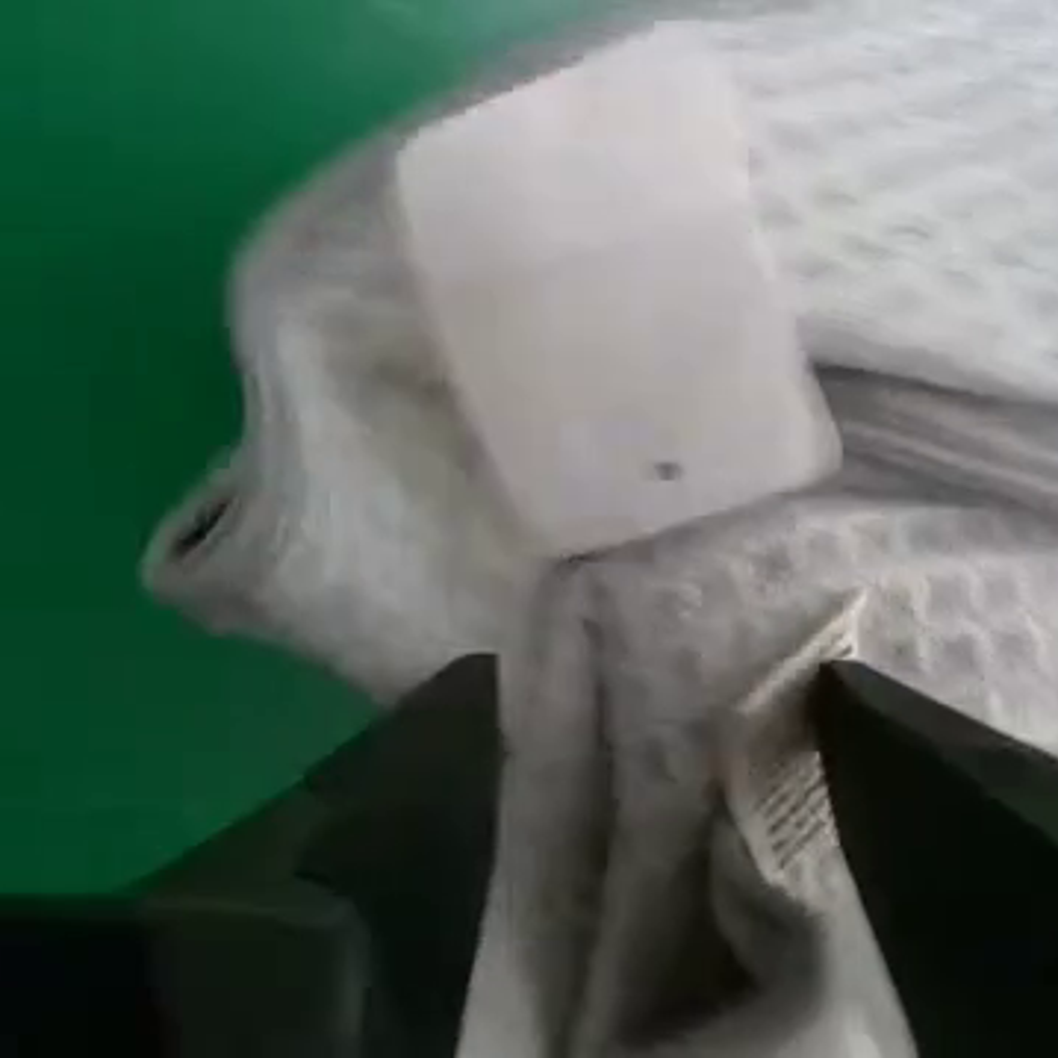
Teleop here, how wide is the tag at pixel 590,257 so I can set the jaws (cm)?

4 centimeters

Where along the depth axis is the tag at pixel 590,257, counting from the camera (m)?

0.12 meters

